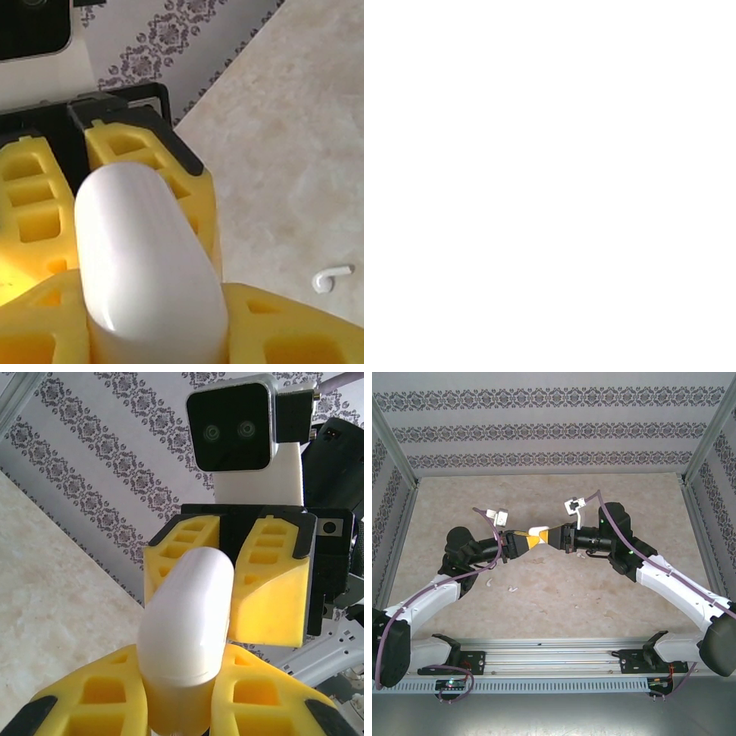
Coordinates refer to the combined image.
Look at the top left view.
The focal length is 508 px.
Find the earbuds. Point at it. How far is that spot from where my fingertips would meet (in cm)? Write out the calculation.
Where the fingertips would meet: at (163, 307), depth ≈ 9.3 cm
Earbuds: at (331, 279), depth ≈ 40.6 cm
Forward = object depth - fingertip depth = 40.6 - 9.3 = 31.3 cm
Right of the fingertips ≈ 13.7 cm
Down from the fingertips ≈ 9.7 cm
Straight-line distance = √(forward² + right² + down²) = √(31.3² + 13.7² + 9.7²) = 35.5 cm
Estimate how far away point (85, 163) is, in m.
0.172
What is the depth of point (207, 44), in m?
0.751
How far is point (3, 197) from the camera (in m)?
0.127
